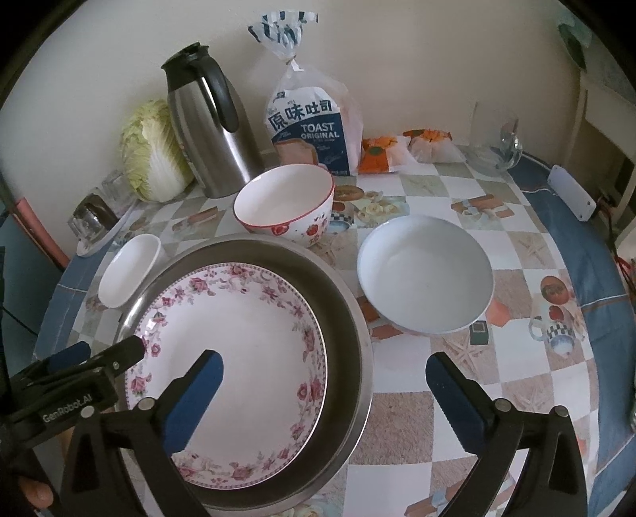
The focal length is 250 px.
Check which of the round white bowl seen at (425, 275) and the red-rimmed bowl seen at (284, 207) is farther from the camera.
red-rimmed bowl
Check which of pixel (163, 213) and pixel (262, 391) is farther from the camera.
pixel (163, 213)
Check which of pixel (113, 299) and pixel (150, 143) is farther from the camera.
pixel (150, 143)
From this vantage point, how far off is pixel (391, 209) in metres?
0.295
For this image, determine the depth of pixel (299, 190). (Unit: metres)
0.291
